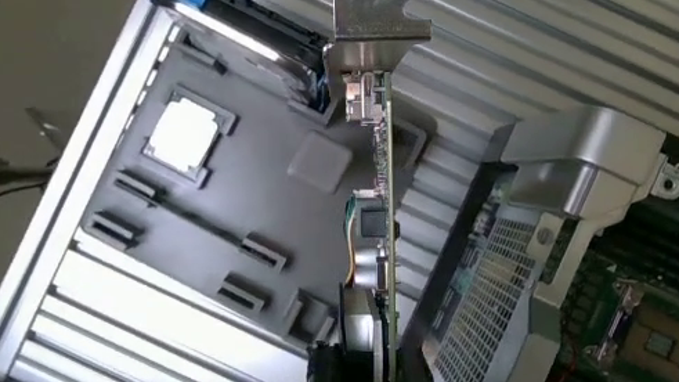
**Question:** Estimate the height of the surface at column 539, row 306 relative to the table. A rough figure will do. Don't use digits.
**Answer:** sixteen centimetres

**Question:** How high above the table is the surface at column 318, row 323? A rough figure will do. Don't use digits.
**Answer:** two centimetres

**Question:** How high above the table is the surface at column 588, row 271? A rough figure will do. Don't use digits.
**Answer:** two centimetres

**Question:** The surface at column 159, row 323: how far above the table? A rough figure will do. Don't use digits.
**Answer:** zero centimetres

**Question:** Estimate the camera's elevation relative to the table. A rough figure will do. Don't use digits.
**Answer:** forty-four centimetres

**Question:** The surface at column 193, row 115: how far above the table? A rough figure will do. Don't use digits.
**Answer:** two centimetres

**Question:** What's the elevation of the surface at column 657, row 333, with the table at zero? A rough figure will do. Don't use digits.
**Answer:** two centimetres

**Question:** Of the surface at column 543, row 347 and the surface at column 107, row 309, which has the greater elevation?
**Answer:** the surface at column 543, row 347

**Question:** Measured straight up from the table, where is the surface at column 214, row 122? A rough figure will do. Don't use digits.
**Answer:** two centimetres

